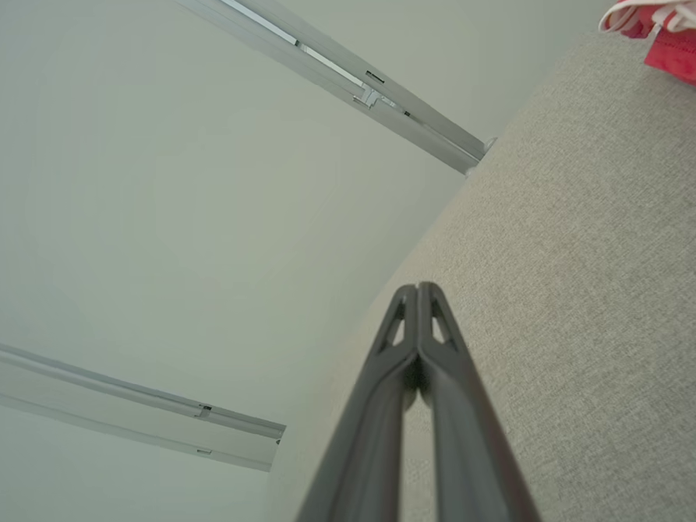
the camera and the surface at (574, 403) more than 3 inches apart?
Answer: yes
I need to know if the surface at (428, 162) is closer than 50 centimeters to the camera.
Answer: no
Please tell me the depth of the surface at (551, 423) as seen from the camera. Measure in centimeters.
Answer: About 17.8 centimeters.
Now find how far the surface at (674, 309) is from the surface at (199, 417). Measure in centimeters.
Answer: I get 115.9 centimeters.
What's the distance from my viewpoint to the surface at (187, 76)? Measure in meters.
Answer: 0.632 meters from the camera.
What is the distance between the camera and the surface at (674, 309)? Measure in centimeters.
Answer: It's roughly 14.4 centimeters from the lens.
